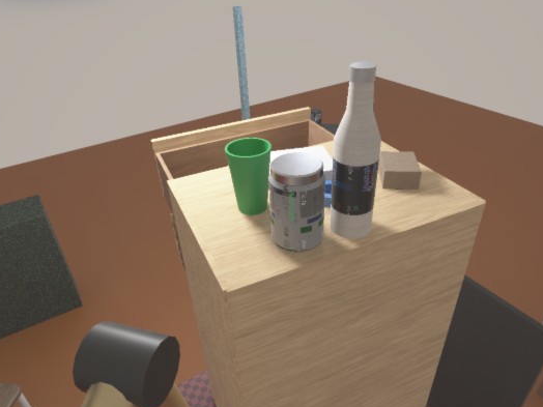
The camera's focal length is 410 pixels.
how far between the cup at (250, 173) and the bottle at (355, 157)
Round it.
Answer:
Estimated: 16 cm.
Where along the depth axis is the cup at (250, 173), counting from the camera? Round it.
Answer:
Roughly 59 cm from the viewpoint.
Verify: the jar at (296, 201) has smaller depth from the camera than pixel (307, 121).
Answer:
yep
Which has more distance from the camera: the bottle at (355, 157) or pixel (117, 373)?
Answer:
It would be the bottle at (355, 157).
